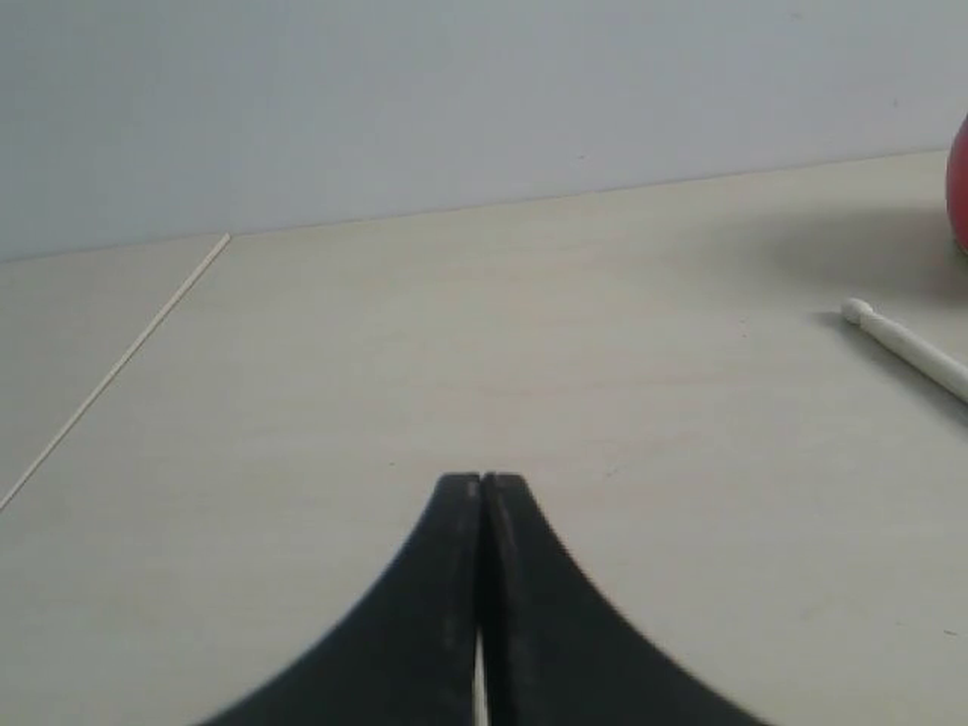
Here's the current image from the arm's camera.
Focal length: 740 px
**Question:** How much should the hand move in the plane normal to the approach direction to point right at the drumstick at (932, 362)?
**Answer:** Right 24.0 cm, then down 8.6 cm

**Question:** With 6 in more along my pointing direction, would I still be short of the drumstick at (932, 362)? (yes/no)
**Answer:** Yes

